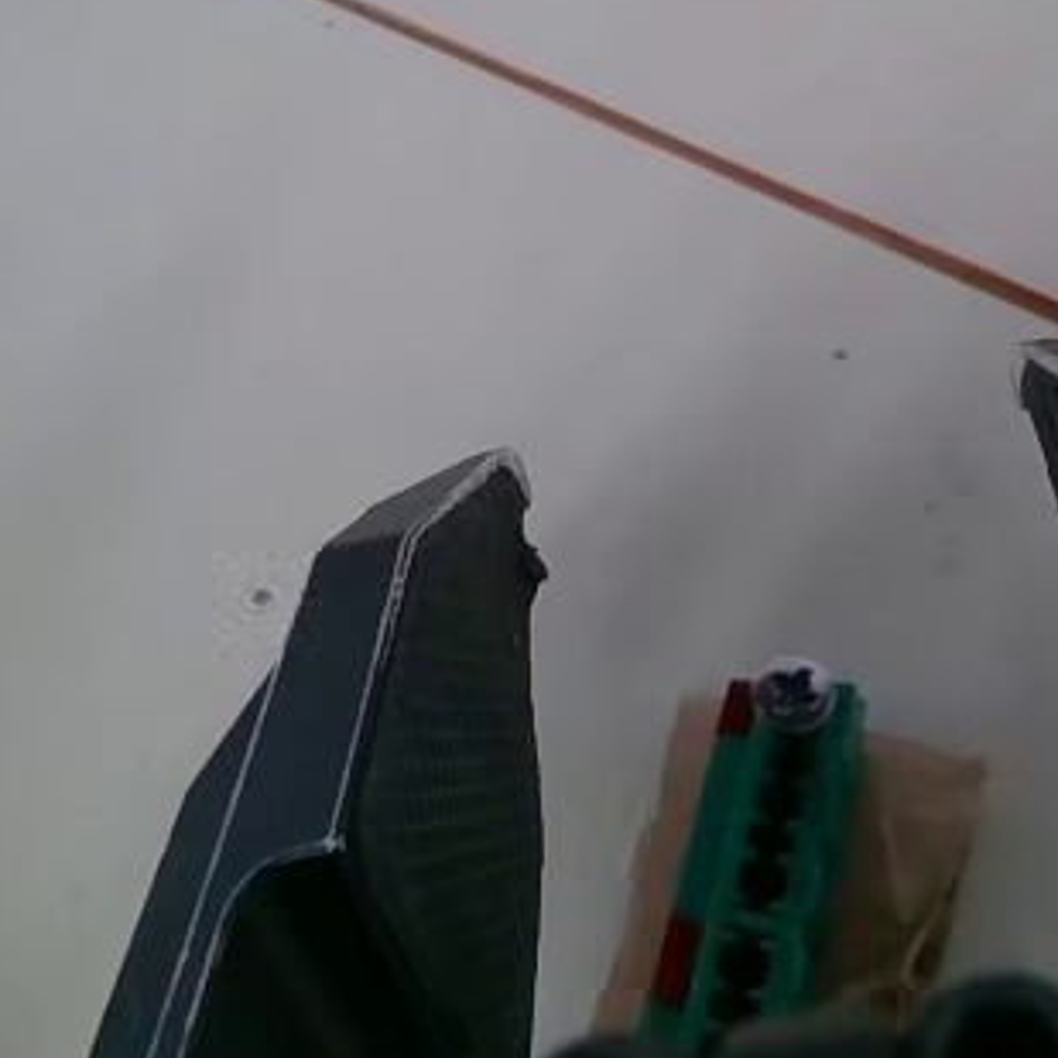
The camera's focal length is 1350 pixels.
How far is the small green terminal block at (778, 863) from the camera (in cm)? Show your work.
True span ≈ 1.2 cm
Edge pixels: (690, 840), (836, 878)
Span in pixels = sqrt((836 - 690)^2 + (878 - 840)^2) = 151 px
Distance from the camera = focal length * true span / span in pixels = 1350 * 1.2 / 151 = 10.7 cm
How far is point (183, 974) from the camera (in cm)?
6.1
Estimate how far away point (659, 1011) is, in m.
0.103
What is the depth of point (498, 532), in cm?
10.5
